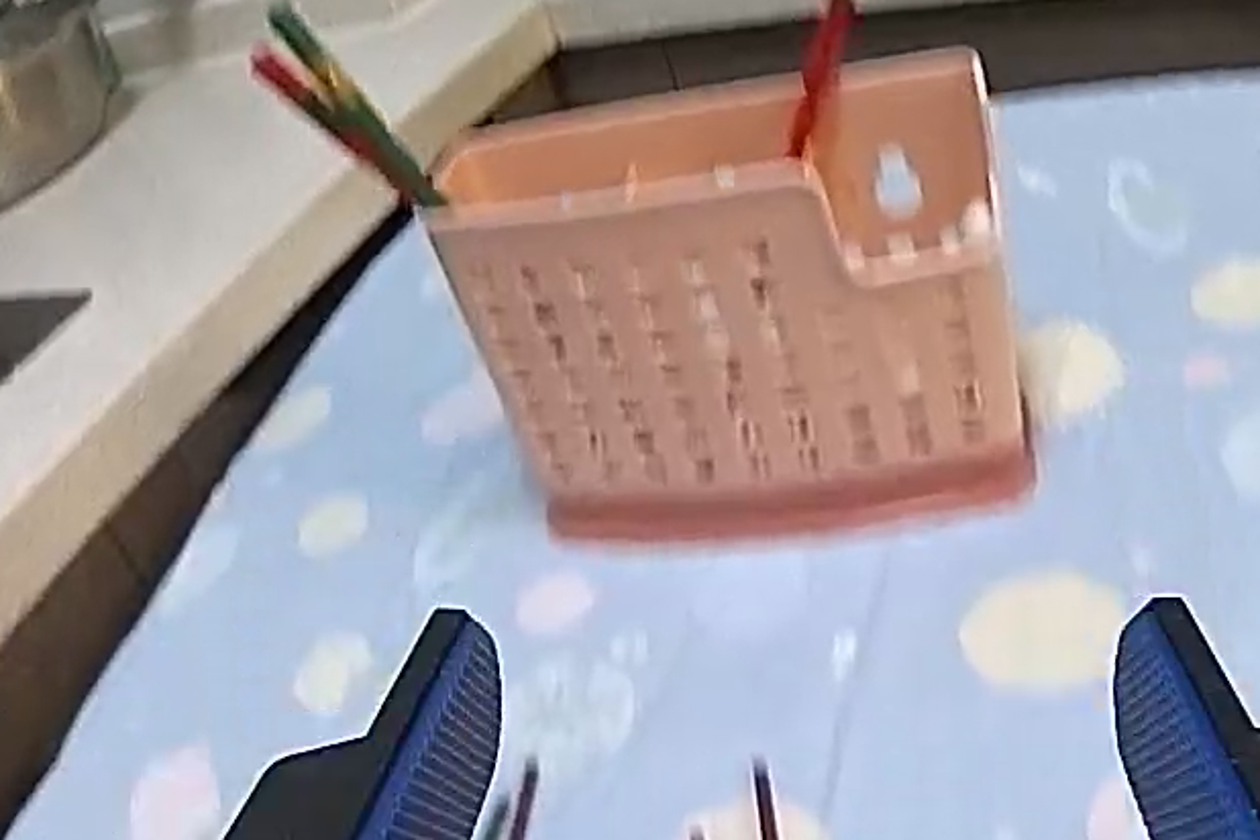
Query: With the gripper opened to 0.3 m, will the basket fit between the fingers? (Y/N)
Result: Y
Query: If I'm looking through this camera, how far away is the basket? I need it in m. Roughly is fine.
Result: approximately 0.41 m
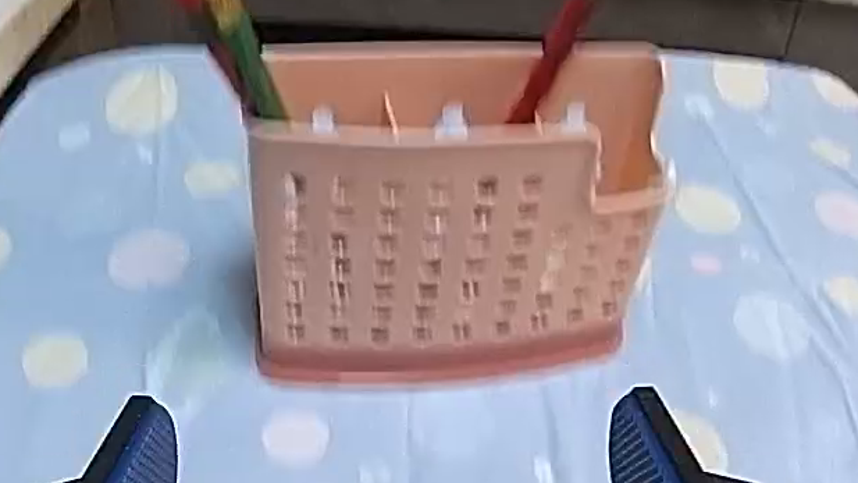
Query: With the gripper opened to 0.1 m, will the pink perforated utensil basket fit between the fingers? (Y/N)
Result: N
Query: If I'm looking through this camera, how far away is the pink perforated utensil basket? I need it in m. Roughly is fine.
Result: approximately 0.35 m
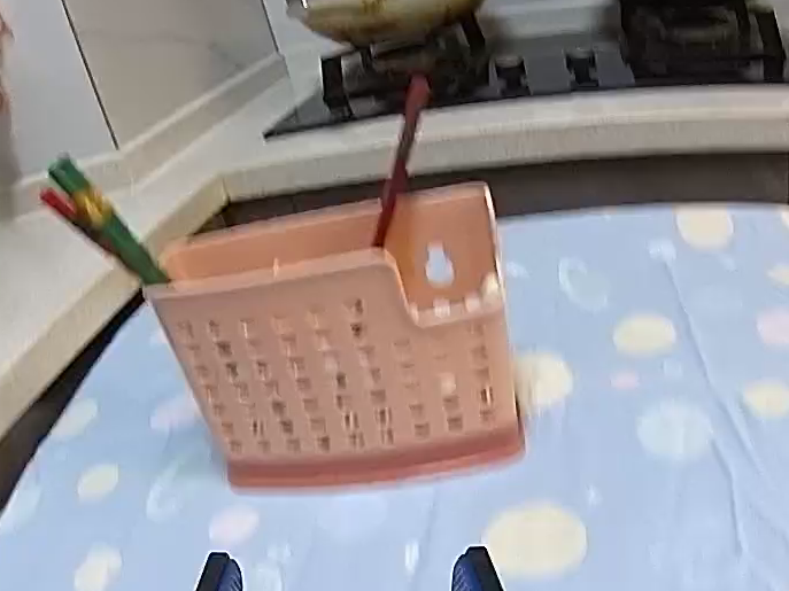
Query: If I'm looking through this camera, how far away is the basket near (338,359)? I need it in m. Roughly is fine.
Result: approximately 0.37 m
